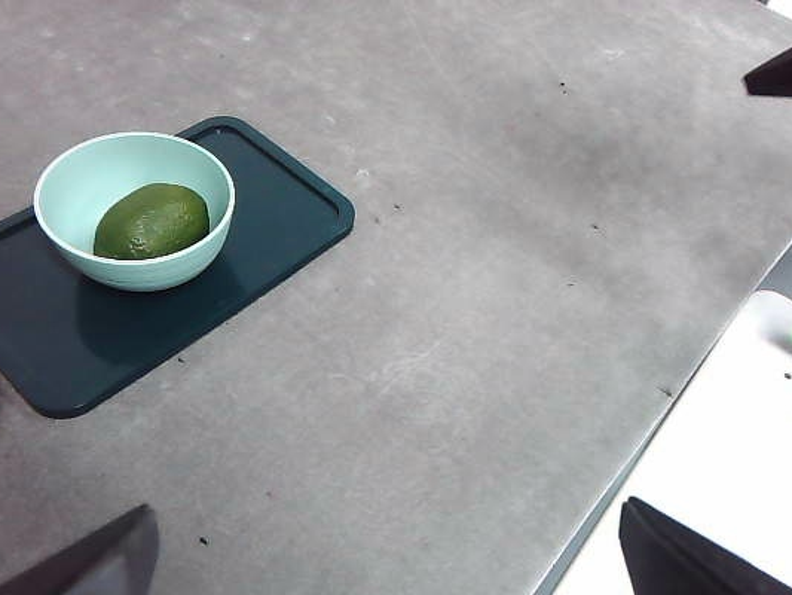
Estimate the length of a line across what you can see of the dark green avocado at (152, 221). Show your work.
Physical size ≈ 6.7 cm
Opposite edges: (100, 221), (208, 221)
Apparent size = 208 - 100 = 108 px
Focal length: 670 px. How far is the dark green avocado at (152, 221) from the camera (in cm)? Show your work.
Depth = focal length × physical size / apparent size = 670 × 6.7 / 108 = 41.6 cm
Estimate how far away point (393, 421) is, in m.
0.432
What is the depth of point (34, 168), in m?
0.519
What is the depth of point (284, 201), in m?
0.528
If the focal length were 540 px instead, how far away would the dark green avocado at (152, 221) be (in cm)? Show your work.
Depth = focal length × physical size / apparent size = 540 × 6.7 / 108 = 33.5 cm
